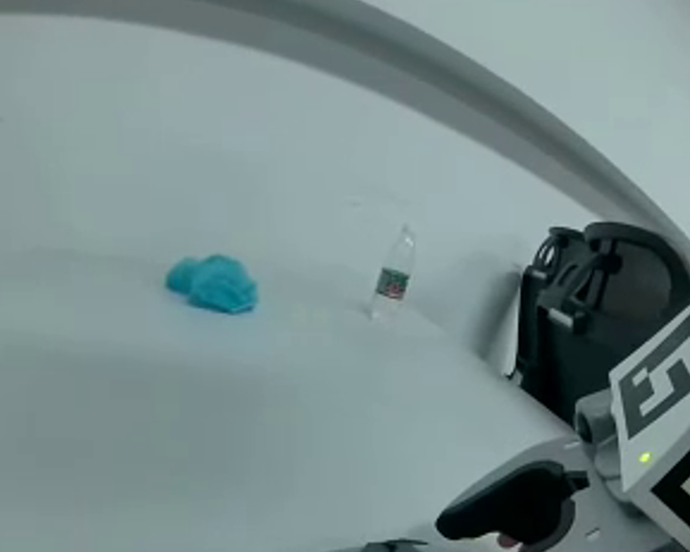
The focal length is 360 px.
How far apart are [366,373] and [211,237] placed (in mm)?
684

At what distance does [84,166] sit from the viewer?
89.2cm

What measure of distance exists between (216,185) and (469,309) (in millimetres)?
964

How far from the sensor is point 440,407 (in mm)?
470

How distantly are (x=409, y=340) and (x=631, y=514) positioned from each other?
0.678 meters

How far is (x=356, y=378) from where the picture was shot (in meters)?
0.495

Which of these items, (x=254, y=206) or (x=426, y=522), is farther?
(x=254, y=206)

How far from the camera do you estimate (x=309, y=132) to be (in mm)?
1048

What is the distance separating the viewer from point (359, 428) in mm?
362

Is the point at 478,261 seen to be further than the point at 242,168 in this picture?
Yes

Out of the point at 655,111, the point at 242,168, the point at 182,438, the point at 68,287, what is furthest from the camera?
the point at 655,111

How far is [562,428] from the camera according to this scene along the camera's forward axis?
19.41 inches

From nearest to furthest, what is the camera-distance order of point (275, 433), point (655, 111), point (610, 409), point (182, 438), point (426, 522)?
point (610, 409) → point (426, 522) → point (182, 438) → point (275, 433) → point (655, 111)

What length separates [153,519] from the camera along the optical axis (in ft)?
0.615

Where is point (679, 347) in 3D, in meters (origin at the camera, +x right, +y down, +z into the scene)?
(0.137, 0.021, 0.112)

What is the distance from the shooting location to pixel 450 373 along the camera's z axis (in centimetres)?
62.3

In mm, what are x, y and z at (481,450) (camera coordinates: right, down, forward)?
(162, 202, 371)

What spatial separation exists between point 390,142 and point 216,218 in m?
0.556

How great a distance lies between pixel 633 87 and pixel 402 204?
3.701ft

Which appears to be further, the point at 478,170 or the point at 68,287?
the point at 478,170

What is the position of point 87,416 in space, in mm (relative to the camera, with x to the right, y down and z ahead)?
(-233, 110, 271)

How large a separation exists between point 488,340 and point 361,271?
640mm

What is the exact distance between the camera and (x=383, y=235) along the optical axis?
3.847ft
